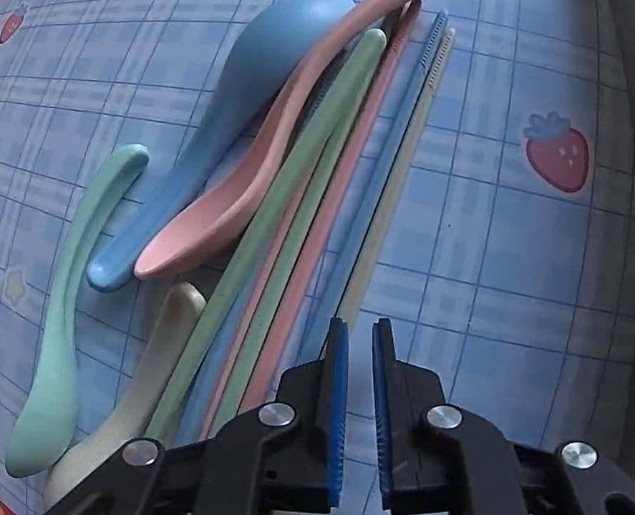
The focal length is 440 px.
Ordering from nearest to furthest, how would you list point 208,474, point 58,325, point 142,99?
point 208,474 < point 58,325 < point 142,99

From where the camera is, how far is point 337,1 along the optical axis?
14.9 centimetres

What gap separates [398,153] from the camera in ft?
0.479

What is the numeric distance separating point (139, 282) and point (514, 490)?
0.482 feet

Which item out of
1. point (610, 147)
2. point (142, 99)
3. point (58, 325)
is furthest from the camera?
point (142, 99)

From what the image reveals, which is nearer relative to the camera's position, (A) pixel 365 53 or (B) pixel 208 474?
(B) pixel 208 474

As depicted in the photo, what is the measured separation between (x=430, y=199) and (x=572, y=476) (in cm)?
10.2

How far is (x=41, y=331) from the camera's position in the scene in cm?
17.3

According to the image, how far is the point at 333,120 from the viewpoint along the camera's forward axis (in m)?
0.136

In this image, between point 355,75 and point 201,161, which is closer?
point 355,75

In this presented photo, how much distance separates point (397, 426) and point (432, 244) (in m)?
0.074

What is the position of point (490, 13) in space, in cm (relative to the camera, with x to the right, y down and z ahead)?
(6.8, -9.7, 14.6)

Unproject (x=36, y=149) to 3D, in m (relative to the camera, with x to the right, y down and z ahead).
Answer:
(-0.145, -0.051, 0.187)

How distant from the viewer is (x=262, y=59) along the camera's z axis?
14.5cm

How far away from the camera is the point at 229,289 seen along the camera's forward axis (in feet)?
0.446

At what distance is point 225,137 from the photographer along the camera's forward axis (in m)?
0.155

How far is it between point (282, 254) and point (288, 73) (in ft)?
0.210

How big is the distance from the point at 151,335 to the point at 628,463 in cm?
17.1

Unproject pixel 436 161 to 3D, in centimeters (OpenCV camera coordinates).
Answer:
(4.1, -3.3, 14.4)

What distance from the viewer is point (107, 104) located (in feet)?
0.589

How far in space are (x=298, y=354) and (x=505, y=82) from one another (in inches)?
4.82

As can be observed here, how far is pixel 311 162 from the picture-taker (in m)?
0.137

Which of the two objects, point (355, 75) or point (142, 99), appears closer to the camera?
point (355, 75)
